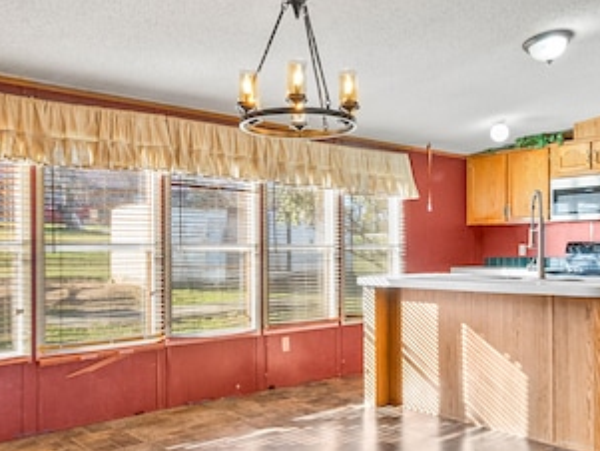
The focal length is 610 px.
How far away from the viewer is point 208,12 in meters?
3.14

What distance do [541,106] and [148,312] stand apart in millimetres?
3731

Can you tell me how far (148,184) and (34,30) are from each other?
1.53 meters

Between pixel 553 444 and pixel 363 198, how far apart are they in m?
3.19

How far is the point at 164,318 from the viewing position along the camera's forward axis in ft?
15.2

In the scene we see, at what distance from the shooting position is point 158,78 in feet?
13.6

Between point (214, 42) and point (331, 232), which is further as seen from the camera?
point (331, 232)

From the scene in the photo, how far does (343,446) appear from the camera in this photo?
11.8ft

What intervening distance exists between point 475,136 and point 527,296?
289 centimetres

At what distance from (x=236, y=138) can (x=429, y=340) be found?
218 cm

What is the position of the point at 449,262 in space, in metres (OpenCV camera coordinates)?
(1.69, 0.43, 6.93)

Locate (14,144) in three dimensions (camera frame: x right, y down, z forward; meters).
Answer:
(-1.78, -0.50, 3.87)

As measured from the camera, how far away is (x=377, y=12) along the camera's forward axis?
326 cm

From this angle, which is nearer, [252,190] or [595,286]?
[595,286]

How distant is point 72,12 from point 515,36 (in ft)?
8.08

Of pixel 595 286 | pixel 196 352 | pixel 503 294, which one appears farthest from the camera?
pixel 196 352

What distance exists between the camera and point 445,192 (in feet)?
22.7

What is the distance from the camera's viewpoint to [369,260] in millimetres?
6225

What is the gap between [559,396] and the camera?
352 centimetres

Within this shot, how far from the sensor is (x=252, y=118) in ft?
8.35

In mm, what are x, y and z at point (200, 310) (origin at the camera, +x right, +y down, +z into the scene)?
(-798, 686, 4882)

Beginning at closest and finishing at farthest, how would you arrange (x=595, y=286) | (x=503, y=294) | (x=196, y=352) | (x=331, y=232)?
(x=595, y=286)
(x=503, y=294)
(x=196, y=352)
(x=331, y=232)

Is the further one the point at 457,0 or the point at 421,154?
the point at 421,154
